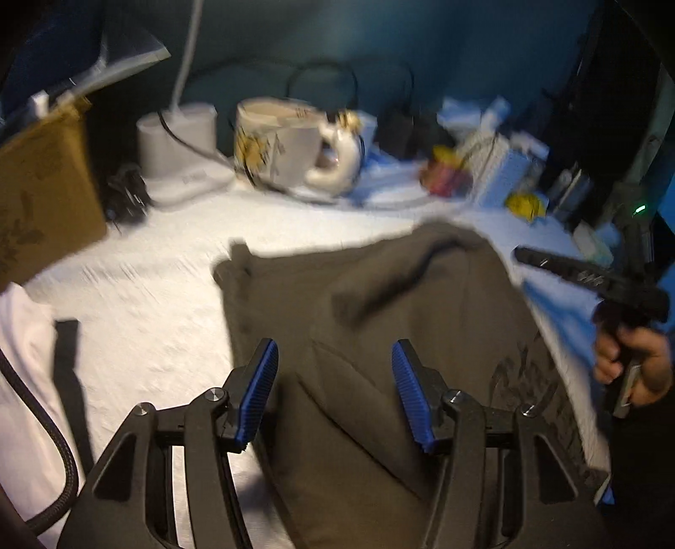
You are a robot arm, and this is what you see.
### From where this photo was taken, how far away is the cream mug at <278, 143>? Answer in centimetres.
Around 21.5cm.

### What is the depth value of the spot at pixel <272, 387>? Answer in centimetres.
Around 12.9cm.

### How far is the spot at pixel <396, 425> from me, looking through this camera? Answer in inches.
Around 4.3in.

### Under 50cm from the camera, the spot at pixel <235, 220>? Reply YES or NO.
YES.

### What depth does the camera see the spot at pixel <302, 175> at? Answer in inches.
Around 10.2in.

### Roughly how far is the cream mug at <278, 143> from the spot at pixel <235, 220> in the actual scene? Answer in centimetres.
Around 8.3cm.

